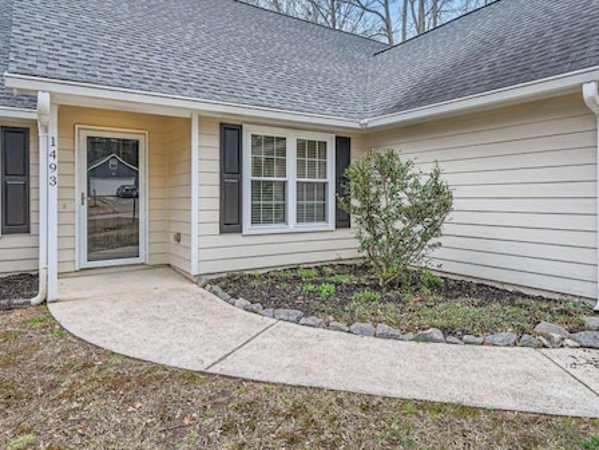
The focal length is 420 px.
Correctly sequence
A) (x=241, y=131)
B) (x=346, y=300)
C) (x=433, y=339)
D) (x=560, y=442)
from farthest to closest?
1. (x=241, y=131)
2. (x=346, y=300)
3. (x=433, y=339)
4. (x=560, y=442)

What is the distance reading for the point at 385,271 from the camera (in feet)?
17.7

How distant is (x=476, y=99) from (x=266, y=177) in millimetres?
3034

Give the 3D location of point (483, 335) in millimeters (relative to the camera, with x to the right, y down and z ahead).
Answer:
(1658, 990, 3882)

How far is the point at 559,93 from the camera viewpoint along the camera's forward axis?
4.61m

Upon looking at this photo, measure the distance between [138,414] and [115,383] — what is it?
0.49 m

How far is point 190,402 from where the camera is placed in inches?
106

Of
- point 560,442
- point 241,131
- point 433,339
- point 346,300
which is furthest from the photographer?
point 241,131

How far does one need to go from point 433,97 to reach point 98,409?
5.58 meters

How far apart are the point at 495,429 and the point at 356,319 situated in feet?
6.22

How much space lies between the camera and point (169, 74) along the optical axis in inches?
216

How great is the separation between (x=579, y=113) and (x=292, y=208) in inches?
152

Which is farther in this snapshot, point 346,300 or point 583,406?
point 346,300

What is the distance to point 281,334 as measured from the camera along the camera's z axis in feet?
12.8

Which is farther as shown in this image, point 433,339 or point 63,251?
point 63,251

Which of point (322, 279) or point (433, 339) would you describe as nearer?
point (433, 339)

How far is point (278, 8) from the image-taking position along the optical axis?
1420 cm

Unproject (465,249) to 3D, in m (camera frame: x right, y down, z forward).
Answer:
(2.33, 0.34, 5.94)

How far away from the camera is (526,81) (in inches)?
189

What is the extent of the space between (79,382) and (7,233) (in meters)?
3.77

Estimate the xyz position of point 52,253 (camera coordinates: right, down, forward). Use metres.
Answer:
(-2.77, 0.32, 4.63)

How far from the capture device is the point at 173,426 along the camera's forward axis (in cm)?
243

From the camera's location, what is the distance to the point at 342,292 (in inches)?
207
